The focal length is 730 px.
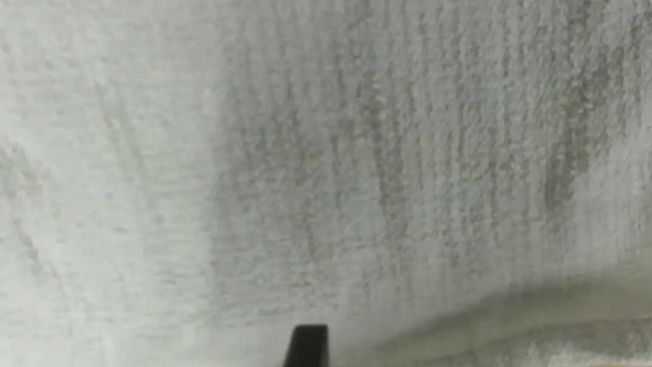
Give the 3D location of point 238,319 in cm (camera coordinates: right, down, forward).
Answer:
(-2.5, 4.0, 21.5)

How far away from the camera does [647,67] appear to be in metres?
0.20

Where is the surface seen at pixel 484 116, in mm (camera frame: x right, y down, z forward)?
(43, -18, 197)

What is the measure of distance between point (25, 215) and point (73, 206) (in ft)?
0.04

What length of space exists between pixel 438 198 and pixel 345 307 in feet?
0.14

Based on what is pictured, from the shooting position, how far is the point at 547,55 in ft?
0.64

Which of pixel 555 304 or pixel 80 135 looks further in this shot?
pixel 555 304

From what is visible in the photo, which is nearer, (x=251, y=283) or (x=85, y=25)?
(x=85, y=25)

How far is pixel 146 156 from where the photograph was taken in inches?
7.72

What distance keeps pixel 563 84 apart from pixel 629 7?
2.5 cm

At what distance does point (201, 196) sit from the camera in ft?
0.66

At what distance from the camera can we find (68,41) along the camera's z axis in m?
0.18

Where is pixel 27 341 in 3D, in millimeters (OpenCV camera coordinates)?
(-83, 45, 211)

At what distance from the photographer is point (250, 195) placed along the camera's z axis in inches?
7.91

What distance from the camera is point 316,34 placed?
0.19 metres

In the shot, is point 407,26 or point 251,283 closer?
point 407,26

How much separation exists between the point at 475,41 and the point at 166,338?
120 millimetres

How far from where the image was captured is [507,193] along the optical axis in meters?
0.20

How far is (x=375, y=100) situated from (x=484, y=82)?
29mm

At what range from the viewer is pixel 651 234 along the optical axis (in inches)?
8.29
